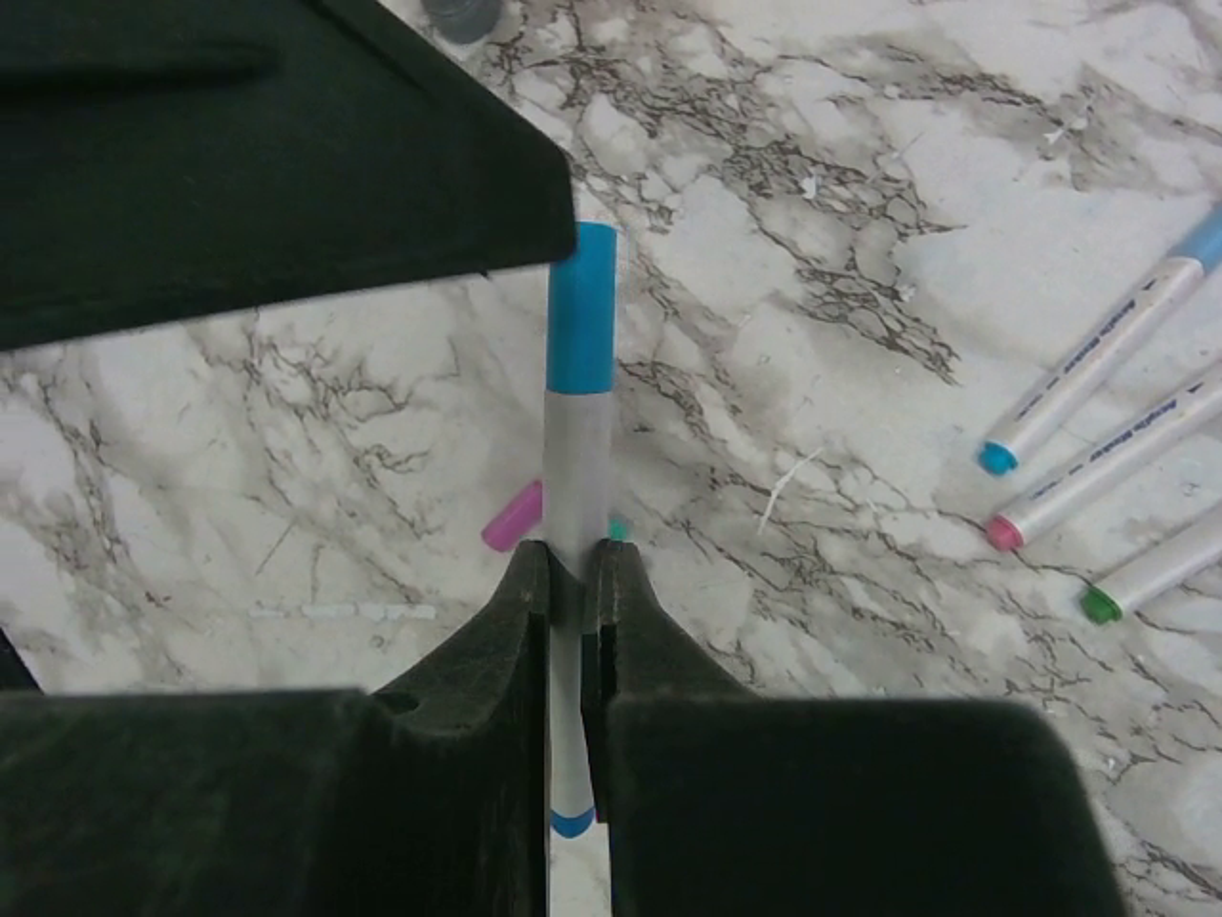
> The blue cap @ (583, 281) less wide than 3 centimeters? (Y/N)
Y
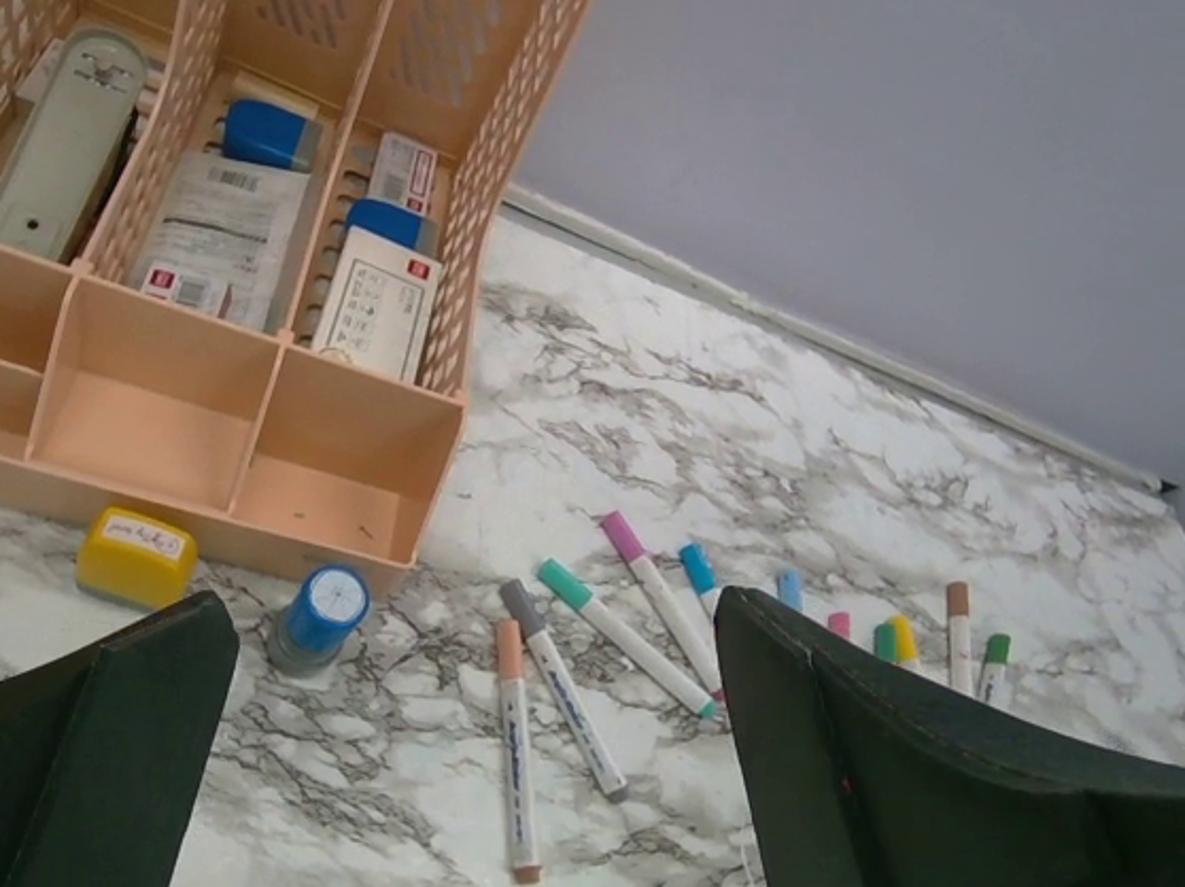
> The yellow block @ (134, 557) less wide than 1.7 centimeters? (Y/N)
N
